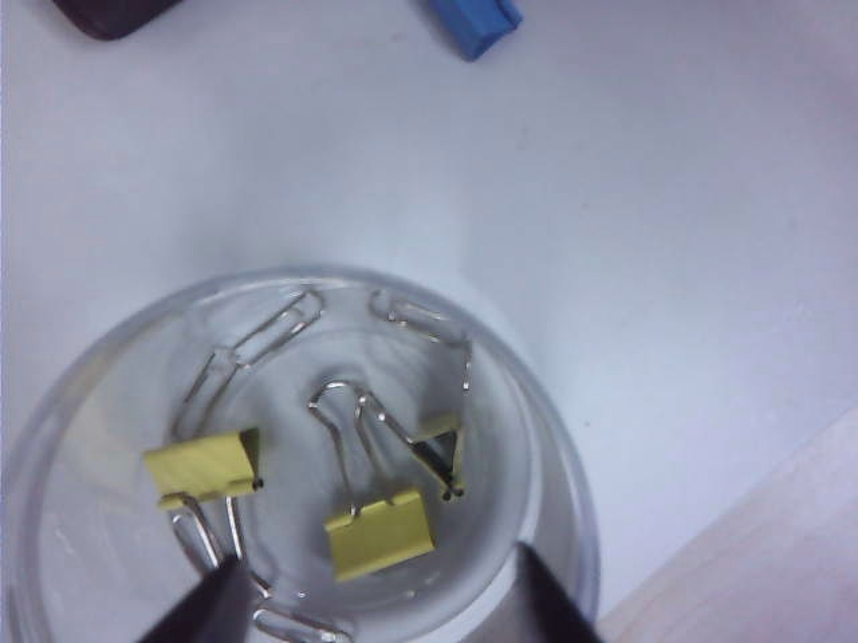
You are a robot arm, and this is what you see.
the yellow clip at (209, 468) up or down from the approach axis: Down.
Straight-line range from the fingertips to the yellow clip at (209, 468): 3 inches.
